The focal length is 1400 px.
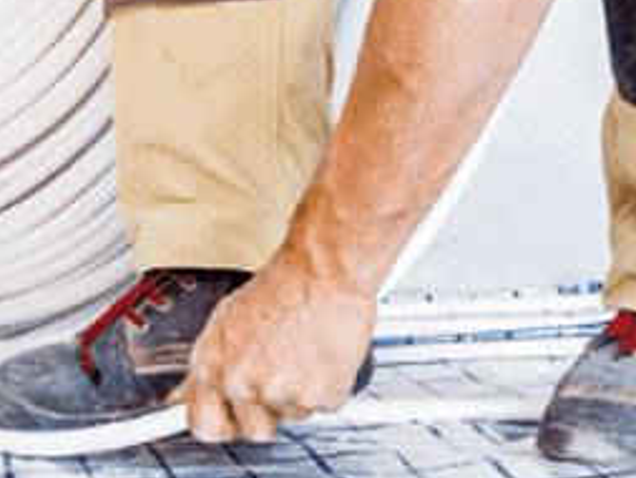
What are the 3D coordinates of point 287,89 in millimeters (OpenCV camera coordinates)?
(-30, -147, 1383)

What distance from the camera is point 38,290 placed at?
175 cm

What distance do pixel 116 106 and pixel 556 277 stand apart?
101 cm

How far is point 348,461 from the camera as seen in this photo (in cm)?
135

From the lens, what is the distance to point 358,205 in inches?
40.5

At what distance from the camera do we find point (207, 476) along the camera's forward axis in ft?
4.25

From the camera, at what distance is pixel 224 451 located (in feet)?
4.49

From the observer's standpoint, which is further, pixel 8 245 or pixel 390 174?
pixel 8 245

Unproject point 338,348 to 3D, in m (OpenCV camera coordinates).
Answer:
(0.01, 0.08, 1.07)

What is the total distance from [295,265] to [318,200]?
2.1 inches

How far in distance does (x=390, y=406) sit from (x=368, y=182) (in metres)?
0.52

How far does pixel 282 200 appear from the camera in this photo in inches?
54.9

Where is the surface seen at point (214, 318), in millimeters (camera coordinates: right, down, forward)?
(-82, 63, 1118)

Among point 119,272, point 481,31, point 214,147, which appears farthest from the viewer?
point 119,272

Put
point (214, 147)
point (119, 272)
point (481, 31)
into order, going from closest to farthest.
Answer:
point (481, 31) → point (214, 147) → point (119, 272)

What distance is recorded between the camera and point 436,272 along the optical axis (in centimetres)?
220

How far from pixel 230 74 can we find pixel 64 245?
1.61 feet

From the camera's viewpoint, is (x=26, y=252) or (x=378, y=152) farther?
(x=26, y=252)

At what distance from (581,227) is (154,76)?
1.02 m

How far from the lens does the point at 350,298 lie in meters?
1.06

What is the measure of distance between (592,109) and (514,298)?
33cm

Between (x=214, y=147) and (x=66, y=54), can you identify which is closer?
(x=214, y=147)

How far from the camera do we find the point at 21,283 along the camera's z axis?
1.76 m
